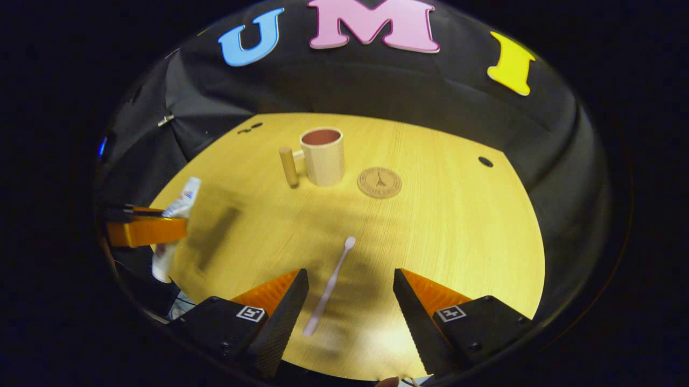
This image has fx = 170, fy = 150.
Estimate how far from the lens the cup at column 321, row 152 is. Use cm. 27.4 cm, roughly.
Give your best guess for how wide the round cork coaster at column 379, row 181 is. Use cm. Approximately 8.9 cm.
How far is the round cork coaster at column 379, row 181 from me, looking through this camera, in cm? Roughly 33.8 cm.
